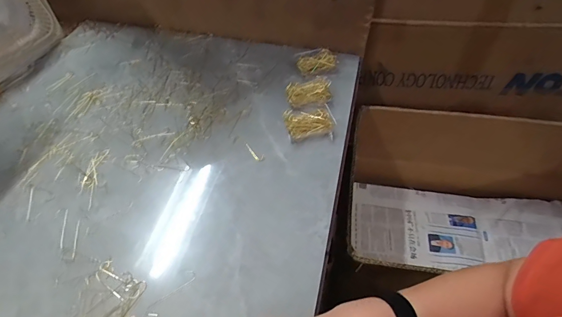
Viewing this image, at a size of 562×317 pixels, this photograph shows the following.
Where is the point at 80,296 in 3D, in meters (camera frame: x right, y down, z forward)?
(-0.225, 0.155, 0.396)

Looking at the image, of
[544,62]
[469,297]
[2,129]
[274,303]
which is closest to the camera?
[469,297]

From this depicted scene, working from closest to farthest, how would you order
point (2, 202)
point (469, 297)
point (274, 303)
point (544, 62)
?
point (469, 297) → point (274, 303) → point (2, 202) → point (544, 62)

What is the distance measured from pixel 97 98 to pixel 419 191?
71.2 centimetres

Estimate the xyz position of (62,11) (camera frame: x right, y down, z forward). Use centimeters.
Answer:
(-49.2, -33.0, 79.1)

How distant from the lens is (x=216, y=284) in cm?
40.7

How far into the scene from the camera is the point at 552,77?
718 millimetres

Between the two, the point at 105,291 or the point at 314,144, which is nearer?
the point at 105,291

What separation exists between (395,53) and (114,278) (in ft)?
2.282

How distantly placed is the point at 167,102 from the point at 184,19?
0.238 metres

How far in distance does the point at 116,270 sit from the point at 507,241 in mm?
757

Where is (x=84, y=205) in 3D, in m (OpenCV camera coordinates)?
(-0.265, 0.063, 0.474)

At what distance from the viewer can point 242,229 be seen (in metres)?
0.455

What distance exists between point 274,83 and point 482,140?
43.8cm

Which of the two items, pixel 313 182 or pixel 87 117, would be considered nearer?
pixel 313 182

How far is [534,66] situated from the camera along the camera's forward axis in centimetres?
80.2

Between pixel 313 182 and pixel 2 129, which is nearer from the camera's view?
pixel 313 182

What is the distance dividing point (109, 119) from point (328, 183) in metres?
0.375

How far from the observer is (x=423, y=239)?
75.7 cm

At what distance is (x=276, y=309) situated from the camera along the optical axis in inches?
15.27

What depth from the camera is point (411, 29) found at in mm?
688

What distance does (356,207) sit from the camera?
0.831 m

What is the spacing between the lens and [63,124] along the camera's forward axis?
1.895 feet
